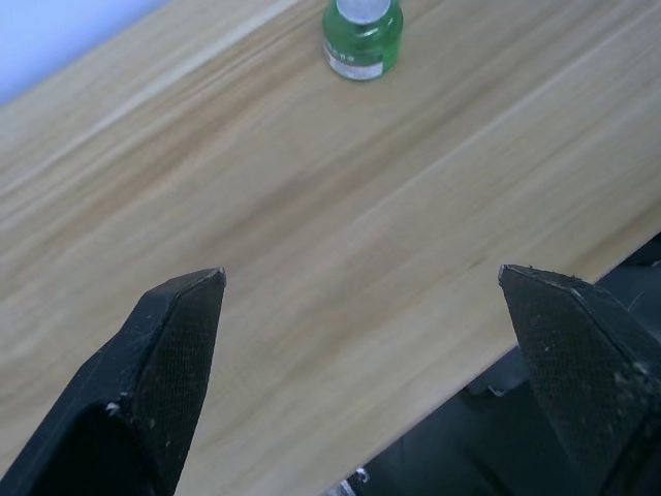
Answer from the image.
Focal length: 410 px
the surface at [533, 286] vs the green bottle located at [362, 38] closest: The surface at [533, 286].
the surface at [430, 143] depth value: 234 mm.
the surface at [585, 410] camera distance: 68 mm.
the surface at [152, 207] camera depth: 241 mm.
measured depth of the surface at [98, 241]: 239 mm.
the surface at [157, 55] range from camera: 264 mm.
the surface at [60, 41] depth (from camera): 248 mm.
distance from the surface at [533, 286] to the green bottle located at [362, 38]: 169 mm.
